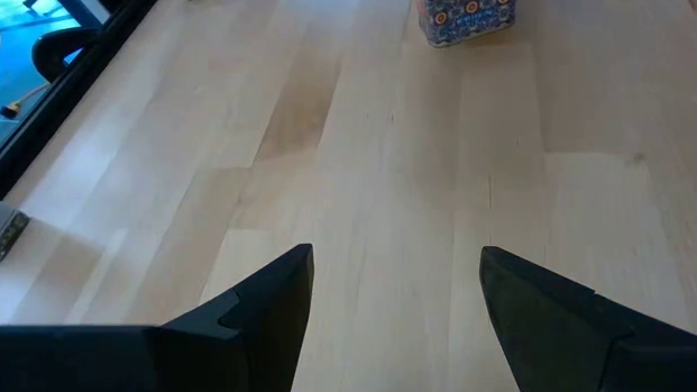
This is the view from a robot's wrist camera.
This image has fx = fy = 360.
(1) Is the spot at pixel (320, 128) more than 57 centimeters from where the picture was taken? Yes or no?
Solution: no
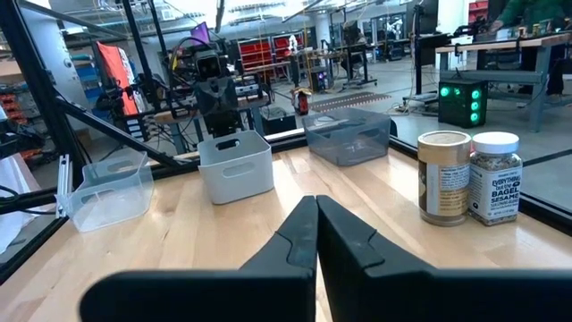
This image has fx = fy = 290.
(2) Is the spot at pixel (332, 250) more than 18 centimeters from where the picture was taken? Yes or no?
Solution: no
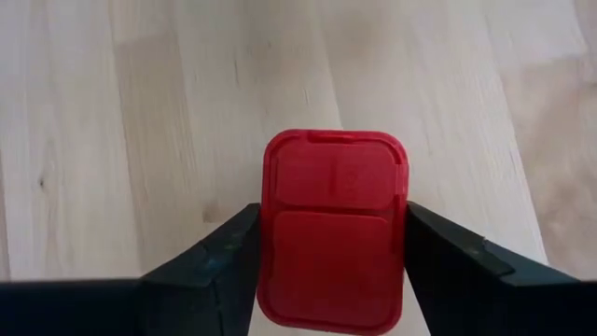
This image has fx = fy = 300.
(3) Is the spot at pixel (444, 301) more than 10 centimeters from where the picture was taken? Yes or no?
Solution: no
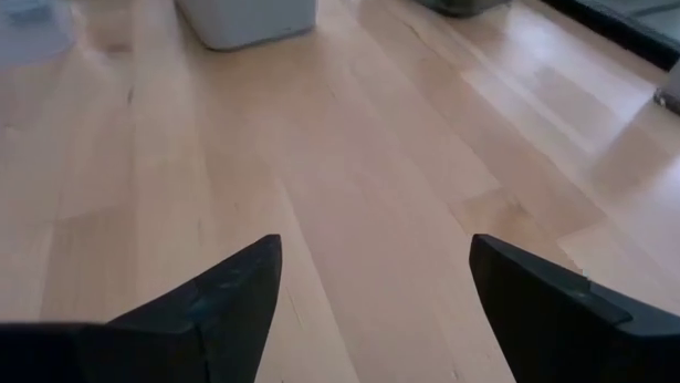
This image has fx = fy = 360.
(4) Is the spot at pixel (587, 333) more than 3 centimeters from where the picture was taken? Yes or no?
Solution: yes
